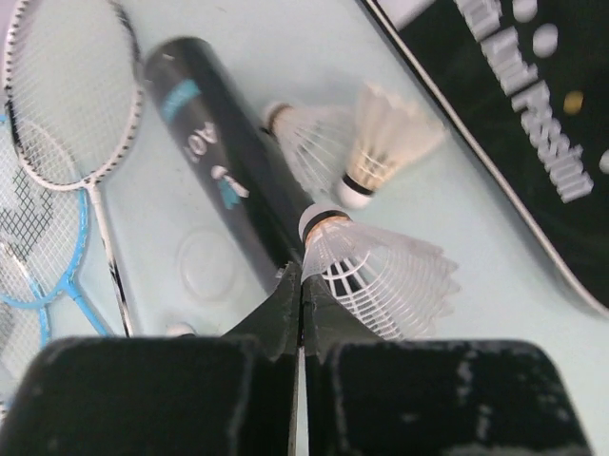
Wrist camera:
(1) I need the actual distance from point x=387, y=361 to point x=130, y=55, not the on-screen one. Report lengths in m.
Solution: 0.418 m.
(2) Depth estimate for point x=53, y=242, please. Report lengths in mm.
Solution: 405 mm.
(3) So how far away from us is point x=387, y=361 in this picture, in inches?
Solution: 1.3 in.
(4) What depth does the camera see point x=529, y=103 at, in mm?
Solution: 219 mm.
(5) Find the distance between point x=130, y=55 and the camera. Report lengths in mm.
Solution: 362 mm.
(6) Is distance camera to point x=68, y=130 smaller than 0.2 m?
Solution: No.
